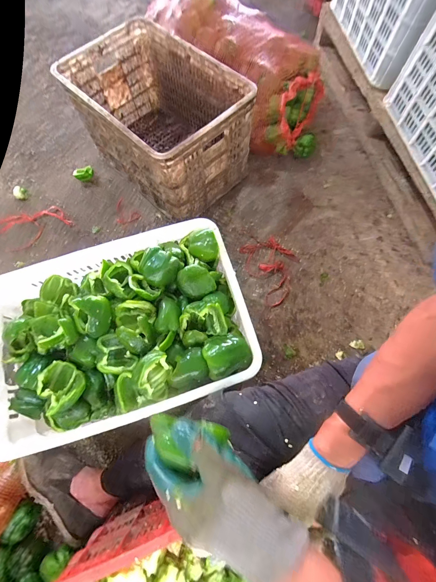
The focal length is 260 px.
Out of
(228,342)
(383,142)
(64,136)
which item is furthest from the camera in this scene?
(64,136)

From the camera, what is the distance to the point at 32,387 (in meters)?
0.53

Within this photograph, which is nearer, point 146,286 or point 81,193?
point 146,286

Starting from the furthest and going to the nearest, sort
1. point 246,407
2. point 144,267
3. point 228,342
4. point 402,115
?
point 402,115 → point 144,267 → point 228,342 → point 246,407

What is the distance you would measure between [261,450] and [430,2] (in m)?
1.16

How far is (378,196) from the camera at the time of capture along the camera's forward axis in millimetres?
924

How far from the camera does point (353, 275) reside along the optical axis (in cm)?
82.8

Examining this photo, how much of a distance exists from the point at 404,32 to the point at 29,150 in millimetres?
1316

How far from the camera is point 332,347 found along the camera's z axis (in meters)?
0.77

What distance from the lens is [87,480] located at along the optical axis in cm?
60.4

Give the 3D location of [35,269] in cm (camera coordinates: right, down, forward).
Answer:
(-40.5, -4.8, 58.3)

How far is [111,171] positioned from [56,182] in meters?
0.20

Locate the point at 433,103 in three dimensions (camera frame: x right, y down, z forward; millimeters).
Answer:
(573, -499, 699)

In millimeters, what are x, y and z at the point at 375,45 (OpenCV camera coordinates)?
(517, -806, 867)

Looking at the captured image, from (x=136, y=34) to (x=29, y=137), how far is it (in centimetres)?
56.2

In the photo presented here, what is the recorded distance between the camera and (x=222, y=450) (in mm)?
264

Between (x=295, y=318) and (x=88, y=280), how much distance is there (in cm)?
57.2

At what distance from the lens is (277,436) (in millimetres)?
405

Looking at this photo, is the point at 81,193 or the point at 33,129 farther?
the point at 33,129

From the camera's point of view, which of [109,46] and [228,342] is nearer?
[228,342]

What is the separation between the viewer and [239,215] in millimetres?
910

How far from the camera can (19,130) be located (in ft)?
3.44

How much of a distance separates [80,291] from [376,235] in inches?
35.49
